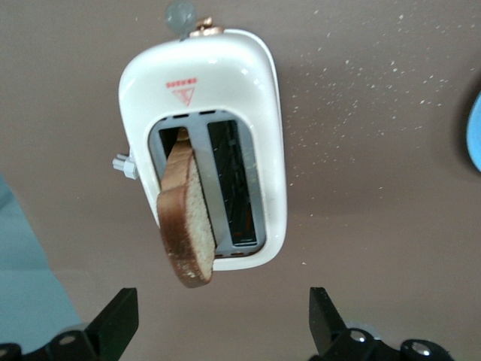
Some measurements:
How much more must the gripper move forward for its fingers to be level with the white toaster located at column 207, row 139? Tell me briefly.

Approx. 0.083 m.

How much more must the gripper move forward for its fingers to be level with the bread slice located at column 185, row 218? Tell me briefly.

Approx. 0.038 m.

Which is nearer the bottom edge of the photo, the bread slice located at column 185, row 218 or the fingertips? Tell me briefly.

The fingertips are nearer the bottom of the photo than the bread slice located at column 185, row 218.

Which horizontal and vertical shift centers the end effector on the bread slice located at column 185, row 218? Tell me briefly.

0.029 m left and 0.035 m up.

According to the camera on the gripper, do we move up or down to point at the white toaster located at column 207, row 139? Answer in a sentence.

Shift up.

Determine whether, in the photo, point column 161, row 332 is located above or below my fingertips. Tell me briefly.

Point column 161, row 332 appears below the fingertips in the photo.

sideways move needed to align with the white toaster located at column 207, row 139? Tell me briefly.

Best guess: 0.019 m left.

